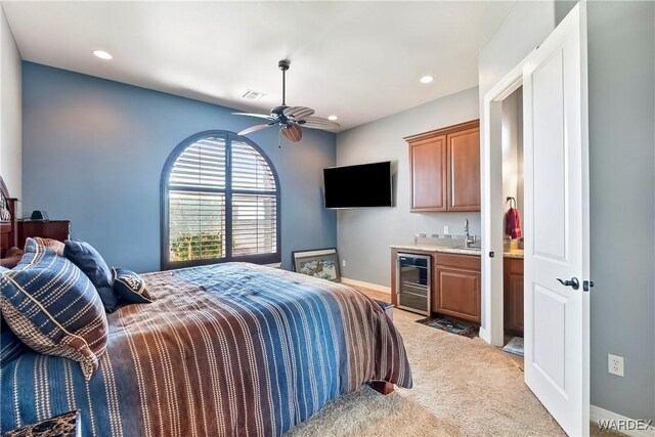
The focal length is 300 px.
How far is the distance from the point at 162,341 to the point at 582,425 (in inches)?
86.1

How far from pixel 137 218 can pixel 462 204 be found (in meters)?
4.12

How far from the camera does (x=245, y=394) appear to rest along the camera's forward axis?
1494mm

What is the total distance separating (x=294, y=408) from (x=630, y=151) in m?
2.45

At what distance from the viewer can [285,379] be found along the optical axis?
5.35 feet

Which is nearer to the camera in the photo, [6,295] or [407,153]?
[6,295]

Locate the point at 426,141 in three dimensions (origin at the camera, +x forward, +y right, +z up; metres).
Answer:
(4.14, 1.38, 1.07)

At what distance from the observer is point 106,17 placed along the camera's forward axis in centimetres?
247

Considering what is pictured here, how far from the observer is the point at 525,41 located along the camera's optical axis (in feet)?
7.67

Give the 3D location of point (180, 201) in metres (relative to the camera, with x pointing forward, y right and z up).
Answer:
(4.14, -2.05, 0.24)

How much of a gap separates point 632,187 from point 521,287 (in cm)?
157

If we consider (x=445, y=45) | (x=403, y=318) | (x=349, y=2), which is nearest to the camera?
(x=349, y=2)

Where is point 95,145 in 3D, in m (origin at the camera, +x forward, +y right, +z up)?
(3.52, -2.75, 0.86)

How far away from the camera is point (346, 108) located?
15.3 feet

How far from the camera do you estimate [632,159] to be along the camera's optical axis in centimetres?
174

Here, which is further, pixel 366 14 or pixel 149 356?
pixel 366 14

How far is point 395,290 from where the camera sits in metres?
4.27

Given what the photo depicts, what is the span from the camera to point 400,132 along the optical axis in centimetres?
484

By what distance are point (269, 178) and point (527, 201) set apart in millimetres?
3830

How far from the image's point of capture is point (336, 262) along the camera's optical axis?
5.87 metres

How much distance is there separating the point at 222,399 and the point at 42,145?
357cm

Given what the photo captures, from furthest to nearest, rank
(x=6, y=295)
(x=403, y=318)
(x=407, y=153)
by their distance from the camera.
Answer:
(x=407, y=153) → (x=403, y=318) → (x=6, y=295)

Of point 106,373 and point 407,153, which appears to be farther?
point 407,153
